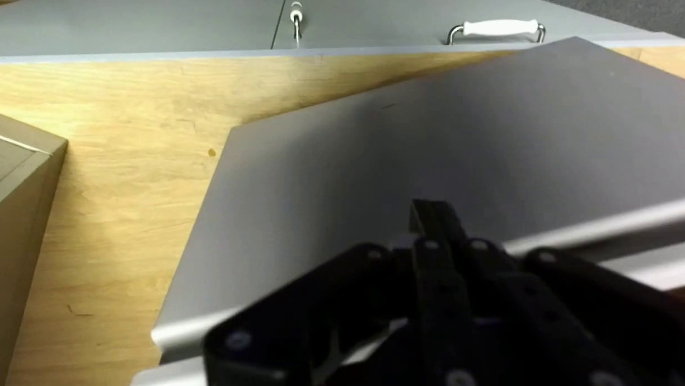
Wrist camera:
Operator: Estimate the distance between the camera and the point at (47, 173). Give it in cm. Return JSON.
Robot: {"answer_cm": 47.7}
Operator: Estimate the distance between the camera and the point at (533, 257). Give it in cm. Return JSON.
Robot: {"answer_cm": 12.0}
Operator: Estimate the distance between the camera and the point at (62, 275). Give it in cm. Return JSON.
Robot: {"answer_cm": 59.9}
